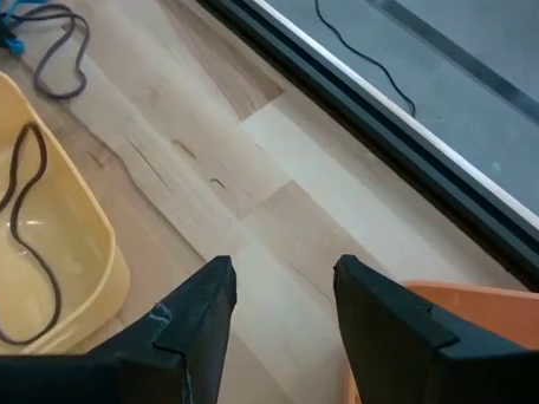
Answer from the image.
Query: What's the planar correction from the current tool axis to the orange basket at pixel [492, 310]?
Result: right by 0.093 meters / down by 0.043 meters
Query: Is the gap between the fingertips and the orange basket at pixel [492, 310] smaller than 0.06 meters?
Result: no
